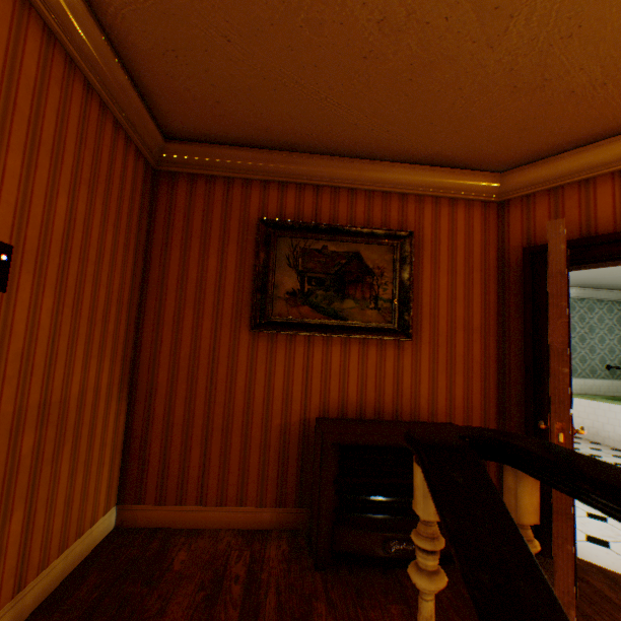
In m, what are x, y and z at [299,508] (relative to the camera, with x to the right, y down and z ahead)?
(-0.09, 1.65, 2.66)

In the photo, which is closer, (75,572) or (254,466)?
(75,572)

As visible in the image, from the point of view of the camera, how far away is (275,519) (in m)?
2.63

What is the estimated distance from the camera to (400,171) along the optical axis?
2.98 meters

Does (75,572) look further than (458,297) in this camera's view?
No

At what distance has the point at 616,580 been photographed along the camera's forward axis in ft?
7.19

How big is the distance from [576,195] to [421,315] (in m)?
1.56

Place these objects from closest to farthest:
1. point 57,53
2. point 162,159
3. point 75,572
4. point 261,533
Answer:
point 57,53
point 75,572
point 261,533
point 162,159

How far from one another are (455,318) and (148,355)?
2704 mm

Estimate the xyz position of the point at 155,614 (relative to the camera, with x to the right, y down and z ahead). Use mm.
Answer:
(-835, 1644, 1728)

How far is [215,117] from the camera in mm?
2534

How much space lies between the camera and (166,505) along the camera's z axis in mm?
2591

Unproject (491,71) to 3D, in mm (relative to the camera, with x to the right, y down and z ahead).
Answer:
(1101, -1447, 1991)

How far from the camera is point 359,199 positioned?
3024mm

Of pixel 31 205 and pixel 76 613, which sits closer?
pixel 31 205

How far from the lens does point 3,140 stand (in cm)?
142

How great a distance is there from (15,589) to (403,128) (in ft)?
12.0

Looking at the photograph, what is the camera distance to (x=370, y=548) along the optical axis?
2.19 meters

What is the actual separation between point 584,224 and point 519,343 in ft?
3.52

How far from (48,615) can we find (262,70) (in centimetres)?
333

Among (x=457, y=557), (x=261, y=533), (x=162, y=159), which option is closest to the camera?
(x=457, y=557)

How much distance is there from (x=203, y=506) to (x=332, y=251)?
7.87ft

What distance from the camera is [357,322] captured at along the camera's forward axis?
2.84 m
